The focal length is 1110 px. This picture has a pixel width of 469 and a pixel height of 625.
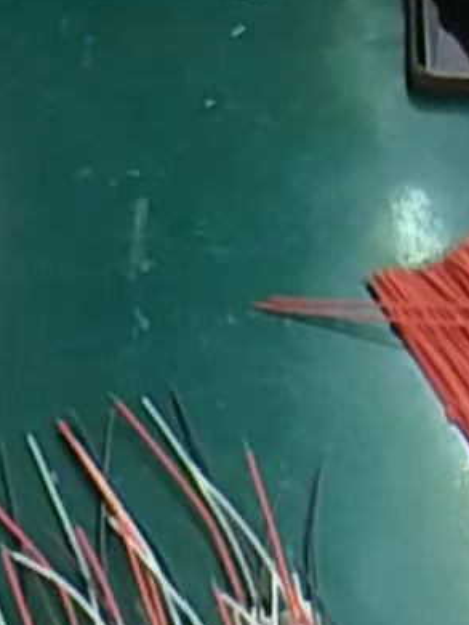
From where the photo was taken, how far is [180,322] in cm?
36.6

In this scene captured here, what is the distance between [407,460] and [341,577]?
4.3cm

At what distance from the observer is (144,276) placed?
0.380 meters

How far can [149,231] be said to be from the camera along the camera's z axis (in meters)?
0.392

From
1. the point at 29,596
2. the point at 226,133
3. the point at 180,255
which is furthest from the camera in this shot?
the point at 226,133

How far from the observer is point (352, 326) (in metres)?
0.368

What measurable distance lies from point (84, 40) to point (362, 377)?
0.198 meters

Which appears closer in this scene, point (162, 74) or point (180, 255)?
point (180, 255)

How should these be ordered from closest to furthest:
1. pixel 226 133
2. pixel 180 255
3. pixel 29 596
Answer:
pixel 29 596, pixel 180 255, pixel 226 133

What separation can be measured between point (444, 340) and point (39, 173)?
161 mm

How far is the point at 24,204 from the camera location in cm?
40.2

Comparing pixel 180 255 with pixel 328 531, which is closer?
pixel 328 531

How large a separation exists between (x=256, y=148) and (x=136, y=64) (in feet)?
0.226

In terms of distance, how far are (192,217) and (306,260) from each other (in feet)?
0.146

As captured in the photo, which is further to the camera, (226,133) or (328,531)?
(226,133)

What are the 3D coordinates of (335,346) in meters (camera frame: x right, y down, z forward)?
(0.033, 0.011, 0.364)

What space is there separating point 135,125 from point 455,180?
0.407ft

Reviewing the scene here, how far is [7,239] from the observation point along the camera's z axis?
39.5cm

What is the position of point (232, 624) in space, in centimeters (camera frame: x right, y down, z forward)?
(0.0, 8.2, 29.4)

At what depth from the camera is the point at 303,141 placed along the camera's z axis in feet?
1.379

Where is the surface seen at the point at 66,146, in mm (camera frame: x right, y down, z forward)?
(-63, -62, 417)

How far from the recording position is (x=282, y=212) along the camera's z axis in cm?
39.7

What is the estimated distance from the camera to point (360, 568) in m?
0.314
